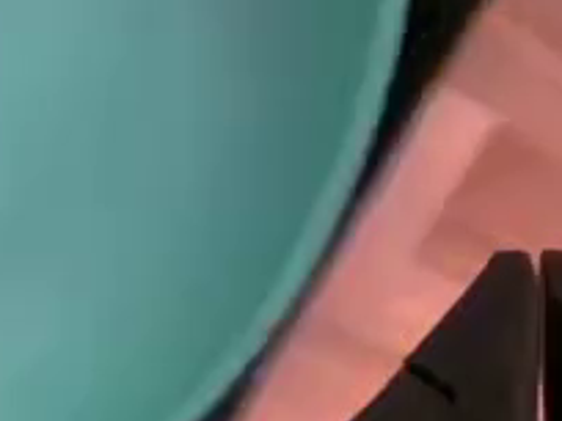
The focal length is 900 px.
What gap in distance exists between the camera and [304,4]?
142 millimetres

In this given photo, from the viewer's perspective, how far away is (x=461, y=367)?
0.07 metres

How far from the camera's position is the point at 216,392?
5.98 inches

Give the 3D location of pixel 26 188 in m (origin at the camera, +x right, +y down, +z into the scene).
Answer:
(-0.043, -0.004, 0.166)

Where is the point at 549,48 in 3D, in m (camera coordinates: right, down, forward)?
(0.050, -0.030, 0.159)

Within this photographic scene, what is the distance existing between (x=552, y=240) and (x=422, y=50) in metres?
0.05

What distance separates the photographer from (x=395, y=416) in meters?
0.07

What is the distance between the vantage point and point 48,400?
163mm

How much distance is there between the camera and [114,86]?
0.524ft

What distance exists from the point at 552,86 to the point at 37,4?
0.301 feet

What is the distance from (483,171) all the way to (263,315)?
0.05 meters

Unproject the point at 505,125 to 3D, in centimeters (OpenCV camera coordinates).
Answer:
(4.2, -1.6, 16.3)

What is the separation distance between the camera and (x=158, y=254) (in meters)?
0.16

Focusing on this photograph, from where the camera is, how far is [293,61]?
5.68 inches

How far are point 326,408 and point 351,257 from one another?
32 mm

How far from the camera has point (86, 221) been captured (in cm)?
16.5

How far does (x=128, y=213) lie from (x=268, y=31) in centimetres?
4.0
